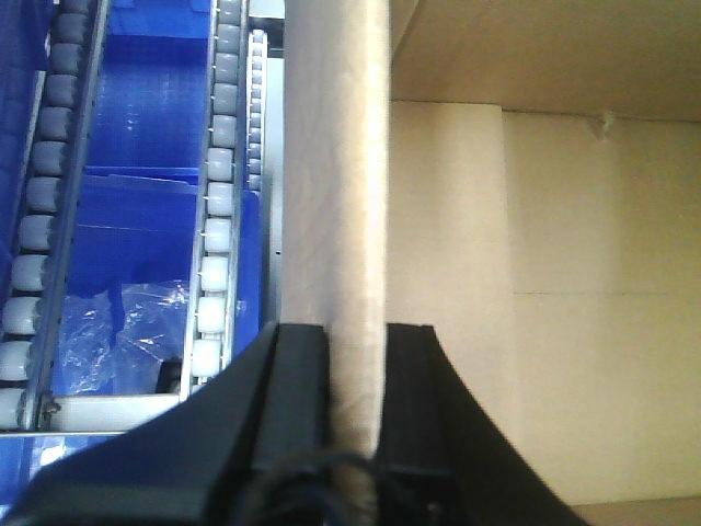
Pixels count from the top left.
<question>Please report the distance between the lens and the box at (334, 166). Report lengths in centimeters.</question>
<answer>10.7 cm</answer>
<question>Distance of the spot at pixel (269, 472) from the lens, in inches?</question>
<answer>2.9 in</answer>
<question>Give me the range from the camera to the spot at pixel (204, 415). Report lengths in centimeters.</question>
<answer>7.9 cm</answer>
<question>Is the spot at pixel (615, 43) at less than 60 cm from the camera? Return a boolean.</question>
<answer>true</answer>
